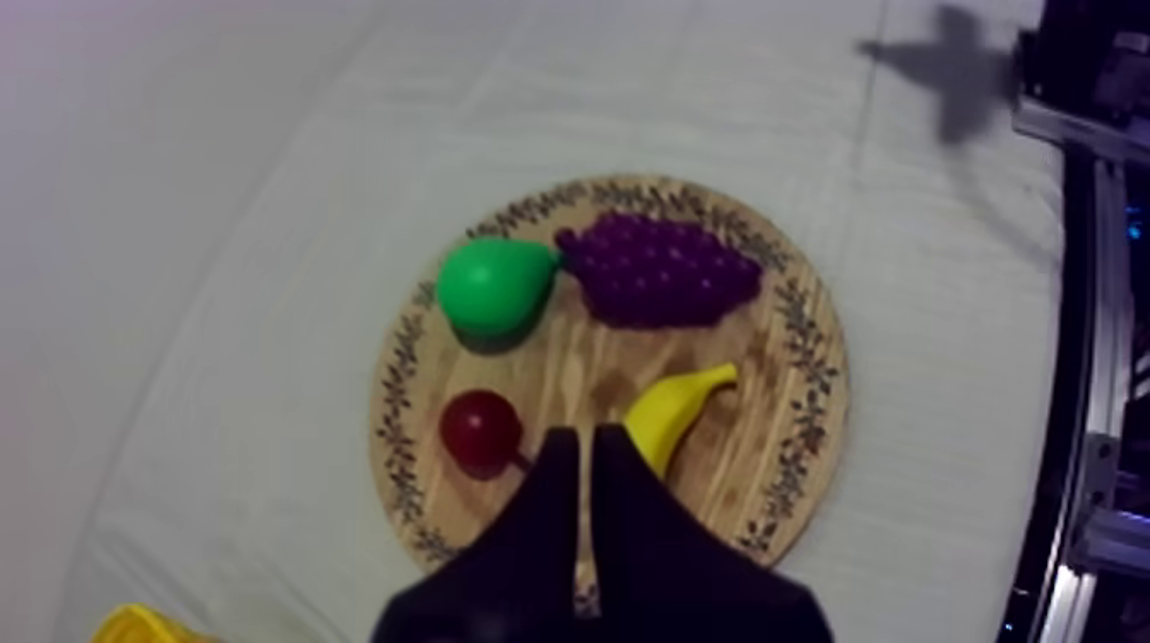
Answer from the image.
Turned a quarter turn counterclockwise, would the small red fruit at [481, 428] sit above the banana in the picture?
no

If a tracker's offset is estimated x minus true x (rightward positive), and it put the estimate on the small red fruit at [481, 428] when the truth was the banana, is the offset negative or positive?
negative

